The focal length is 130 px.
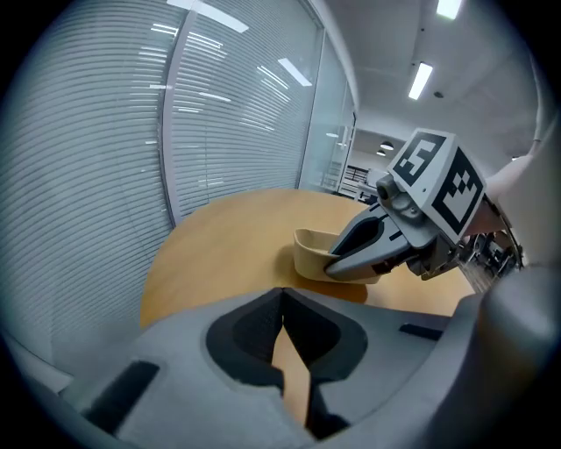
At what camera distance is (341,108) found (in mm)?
1416

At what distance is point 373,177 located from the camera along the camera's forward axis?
147.1cm

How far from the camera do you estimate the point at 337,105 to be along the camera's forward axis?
1.265 meters

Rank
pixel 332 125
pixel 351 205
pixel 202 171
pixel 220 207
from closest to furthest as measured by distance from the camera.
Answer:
pixel 220 207 → pixel 202 171 → pixel 351 205 → pixel 332 125

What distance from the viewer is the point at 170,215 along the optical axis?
44.1cm

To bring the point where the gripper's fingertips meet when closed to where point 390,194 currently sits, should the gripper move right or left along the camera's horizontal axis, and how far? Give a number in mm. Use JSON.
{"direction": "right", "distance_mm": 110}

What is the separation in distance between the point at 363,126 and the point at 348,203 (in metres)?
3.315

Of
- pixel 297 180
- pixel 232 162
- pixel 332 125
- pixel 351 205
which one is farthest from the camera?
pixel 332 125

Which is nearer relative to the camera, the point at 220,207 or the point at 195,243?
the point at 195,243

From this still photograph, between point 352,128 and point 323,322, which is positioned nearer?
point 323,322

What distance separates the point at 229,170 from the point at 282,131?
1.554ft

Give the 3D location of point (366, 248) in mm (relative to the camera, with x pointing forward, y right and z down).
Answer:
(125, 91, 26)

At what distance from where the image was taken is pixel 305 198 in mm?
670

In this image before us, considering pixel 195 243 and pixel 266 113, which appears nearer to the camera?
pixel 195 243

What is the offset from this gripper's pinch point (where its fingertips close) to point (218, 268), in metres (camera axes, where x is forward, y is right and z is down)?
(0.090, -0.110, 0.020)

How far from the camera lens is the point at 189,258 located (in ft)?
0.681

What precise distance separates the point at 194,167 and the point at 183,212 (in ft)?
0.626

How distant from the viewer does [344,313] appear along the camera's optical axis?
63 millimetres

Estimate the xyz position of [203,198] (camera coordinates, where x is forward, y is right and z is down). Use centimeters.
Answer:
(54.7, -35.1, -11.6)

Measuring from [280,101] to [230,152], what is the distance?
0.471m

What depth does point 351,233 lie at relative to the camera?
0.166 m

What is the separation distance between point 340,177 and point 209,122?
3.248m

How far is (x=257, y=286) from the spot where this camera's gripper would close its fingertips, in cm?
9.1

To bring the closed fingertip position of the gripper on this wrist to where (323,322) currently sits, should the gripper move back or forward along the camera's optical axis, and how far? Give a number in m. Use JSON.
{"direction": "back", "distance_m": 0.046}

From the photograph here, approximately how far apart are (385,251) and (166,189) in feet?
2.008

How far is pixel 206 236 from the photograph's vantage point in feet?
0.897

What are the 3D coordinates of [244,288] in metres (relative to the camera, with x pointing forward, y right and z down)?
(0.174, -0.051, 0.093)
